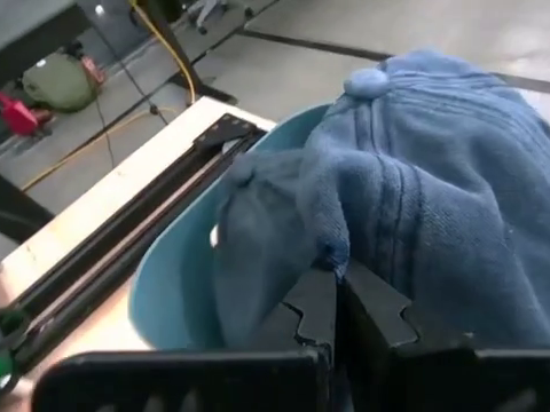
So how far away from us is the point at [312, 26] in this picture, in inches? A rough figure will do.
100 in.
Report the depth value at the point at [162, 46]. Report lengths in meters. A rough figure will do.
3.14 m.
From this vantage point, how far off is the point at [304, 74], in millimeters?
2167 mm.
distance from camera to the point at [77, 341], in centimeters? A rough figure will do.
35 cm.
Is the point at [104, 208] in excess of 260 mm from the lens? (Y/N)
Y.
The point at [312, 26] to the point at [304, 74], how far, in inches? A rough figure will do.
24 in.
